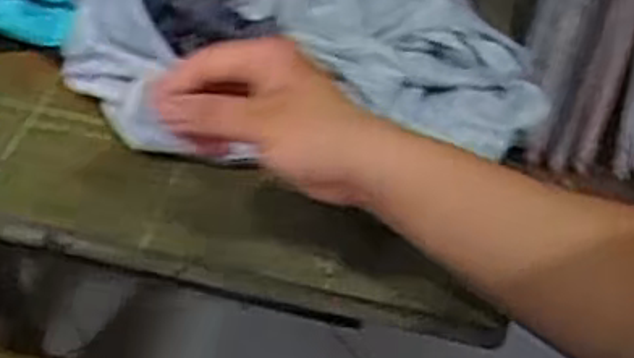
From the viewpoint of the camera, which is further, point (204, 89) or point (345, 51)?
point (345, 51)

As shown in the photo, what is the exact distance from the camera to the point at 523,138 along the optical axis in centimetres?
60.5

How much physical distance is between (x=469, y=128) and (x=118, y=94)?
0.23 metres

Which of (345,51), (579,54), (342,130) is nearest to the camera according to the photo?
(342,130)

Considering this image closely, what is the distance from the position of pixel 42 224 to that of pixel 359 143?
0.647ft

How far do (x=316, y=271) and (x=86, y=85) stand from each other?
0.677 ft

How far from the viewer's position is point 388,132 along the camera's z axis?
448 mm

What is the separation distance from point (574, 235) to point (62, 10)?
0.38 m

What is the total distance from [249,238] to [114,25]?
0.628 ft

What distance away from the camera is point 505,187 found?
45.5 centimetres

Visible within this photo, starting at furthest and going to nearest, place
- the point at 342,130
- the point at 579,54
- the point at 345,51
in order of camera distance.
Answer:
the point at 579,54 > the point at 345,51 > the point at 342,130

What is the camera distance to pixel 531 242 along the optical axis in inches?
17.98

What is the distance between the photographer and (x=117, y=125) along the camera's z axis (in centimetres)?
56.7

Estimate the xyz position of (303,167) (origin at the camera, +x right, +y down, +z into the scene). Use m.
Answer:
(-0.007, -0.005, 0.438)

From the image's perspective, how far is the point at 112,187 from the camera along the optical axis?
0.55 metres

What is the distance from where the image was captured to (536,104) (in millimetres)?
614

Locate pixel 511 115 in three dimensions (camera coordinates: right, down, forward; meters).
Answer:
(0.126, -0.041, 0.605)

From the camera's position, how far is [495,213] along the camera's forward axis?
45.5 cm

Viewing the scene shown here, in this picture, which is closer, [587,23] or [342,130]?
[342,130]

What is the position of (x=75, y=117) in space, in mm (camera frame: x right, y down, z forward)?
(-156, -40, 581)

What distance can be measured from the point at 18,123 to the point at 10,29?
0.290 ft

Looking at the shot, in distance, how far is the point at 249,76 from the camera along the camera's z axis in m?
0.45

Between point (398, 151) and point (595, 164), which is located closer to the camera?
point (398, 151)
